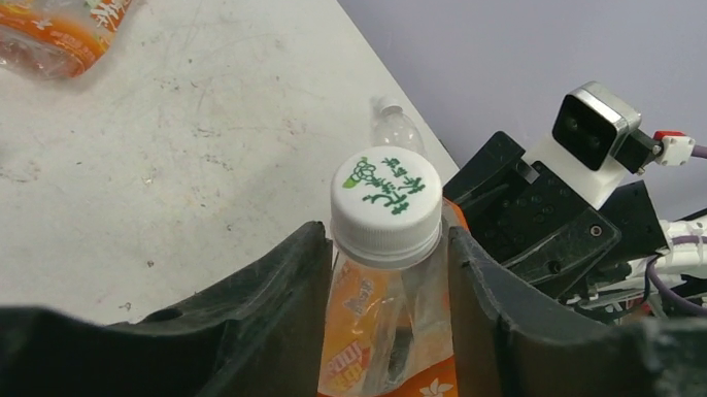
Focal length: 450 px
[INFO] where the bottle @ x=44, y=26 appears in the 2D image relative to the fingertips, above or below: above
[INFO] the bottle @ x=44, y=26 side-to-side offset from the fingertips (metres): left by 0.267
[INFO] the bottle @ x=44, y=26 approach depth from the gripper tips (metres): 0.217
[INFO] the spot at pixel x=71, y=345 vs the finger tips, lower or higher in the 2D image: lower
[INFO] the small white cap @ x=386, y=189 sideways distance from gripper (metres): right by 0.001
